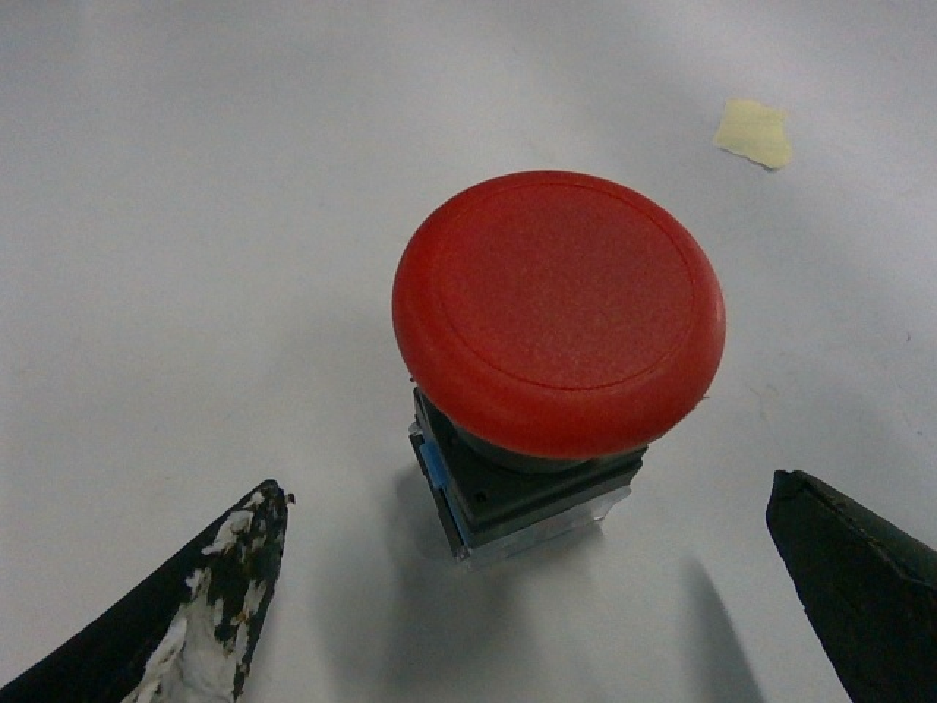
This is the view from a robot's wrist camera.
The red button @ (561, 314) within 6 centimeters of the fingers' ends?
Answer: Yep
